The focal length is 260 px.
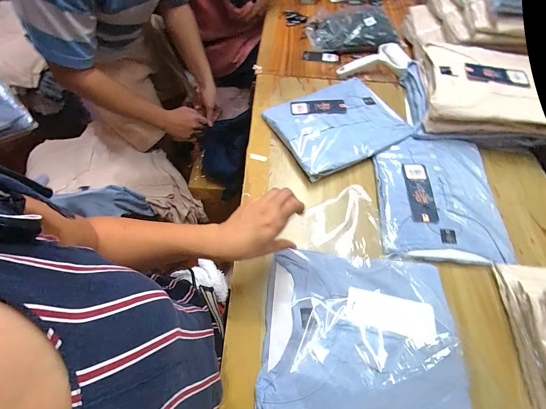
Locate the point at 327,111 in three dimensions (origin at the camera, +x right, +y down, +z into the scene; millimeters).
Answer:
(118, -202, 573)

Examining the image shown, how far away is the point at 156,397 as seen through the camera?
19.2 cm

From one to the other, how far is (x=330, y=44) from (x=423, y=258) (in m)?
0.614

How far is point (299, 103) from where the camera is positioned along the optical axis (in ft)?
1.931

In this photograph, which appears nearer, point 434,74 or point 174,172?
point 434,74

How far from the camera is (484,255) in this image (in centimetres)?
43.4

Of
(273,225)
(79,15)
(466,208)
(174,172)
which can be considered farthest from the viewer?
(174,172)

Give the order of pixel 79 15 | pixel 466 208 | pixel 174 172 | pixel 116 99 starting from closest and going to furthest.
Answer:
pixel 466 208
pixel 79 15
pixel 116 99
pixel 174 172

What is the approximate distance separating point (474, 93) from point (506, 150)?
159mm

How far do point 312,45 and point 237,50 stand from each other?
0.324 metres

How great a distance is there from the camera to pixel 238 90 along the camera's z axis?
3.516ft

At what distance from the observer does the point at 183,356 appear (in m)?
0.242

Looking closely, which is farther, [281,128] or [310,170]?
[281,128]

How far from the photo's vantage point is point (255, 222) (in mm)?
322

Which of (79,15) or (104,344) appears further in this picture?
(79,15)

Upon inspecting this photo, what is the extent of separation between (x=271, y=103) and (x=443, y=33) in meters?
0.491

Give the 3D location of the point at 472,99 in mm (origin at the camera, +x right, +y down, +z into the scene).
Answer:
(376, -198, 496)

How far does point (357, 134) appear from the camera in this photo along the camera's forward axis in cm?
54.2

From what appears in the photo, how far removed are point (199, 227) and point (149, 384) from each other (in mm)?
172

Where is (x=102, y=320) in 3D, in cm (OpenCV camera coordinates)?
(-11.4, 7.8, 17.6)

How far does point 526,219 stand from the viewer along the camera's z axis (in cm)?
49.7

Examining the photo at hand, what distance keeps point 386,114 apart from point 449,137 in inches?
5.18

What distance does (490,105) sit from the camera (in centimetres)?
50.0
